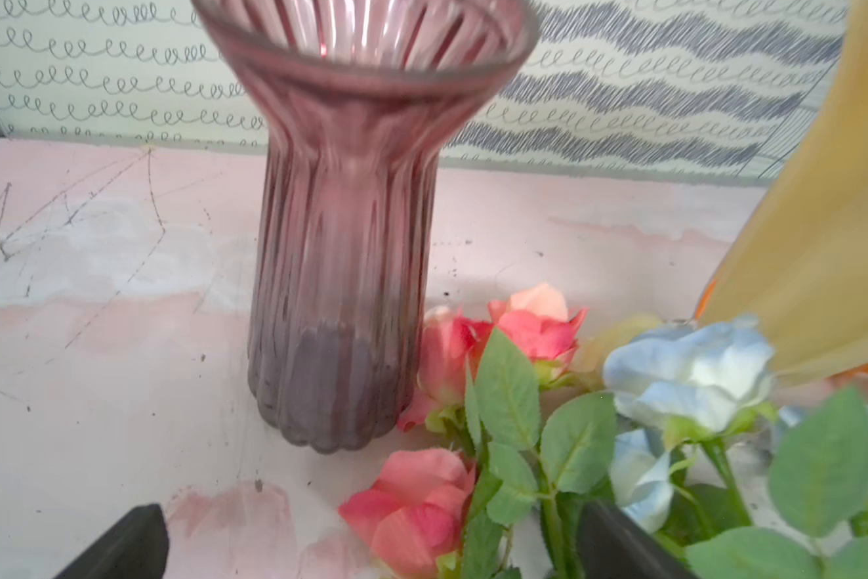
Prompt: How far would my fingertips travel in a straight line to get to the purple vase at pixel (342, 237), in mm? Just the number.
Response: 84

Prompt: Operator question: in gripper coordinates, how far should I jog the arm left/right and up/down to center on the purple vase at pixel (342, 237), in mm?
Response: left 10; up 32

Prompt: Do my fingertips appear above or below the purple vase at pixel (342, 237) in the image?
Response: below

